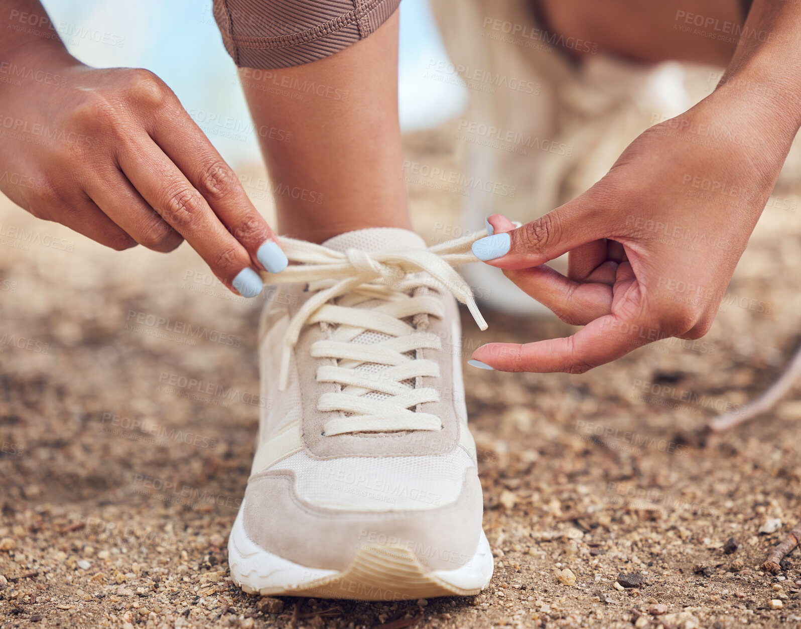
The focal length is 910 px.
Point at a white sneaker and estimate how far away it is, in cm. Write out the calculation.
Location: (363, 426)
Opposite edges: (357, 596), (372, 231)
Apparent span = √((372 − 357)² + (596 − 231)²) = 365 px
Actual span ≈ 15.2 cm
Distance from the camera = focal length × actual span ÷ apparent span = 910 × 15.2 ÷ 365 = 37.9 cm
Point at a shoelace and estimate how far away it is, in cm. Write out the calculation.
Location: (377, 319)
Opposite edges: (366, 429), (379, 251)
Apparent span = √((379 − 366)² + (429 − 251)²) = 178 px
Actual span ≈ 8.0 cm
Distance from the camera = focal length × actual span ÷ apparent span = 910 × 8.0 ÷ 178 = 40.9 cm
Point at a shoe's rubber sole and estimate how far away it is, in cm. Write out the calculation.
Location: (358, 577)
Opposite edges: (231, 567), (490, 577)
Apparent span = √((490 − 231)² + (577 − 567)²) = 259 px
Actual span ≈ 9.7 cm
Distance from the camera = focal length × actual span ÷ apparent span = 910 × 9.7 ÷ 259 = 34.1 cm
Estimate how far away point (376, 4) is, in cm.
39.1
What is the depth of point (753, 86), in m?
0.357
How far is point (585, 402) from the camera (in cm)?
56.2
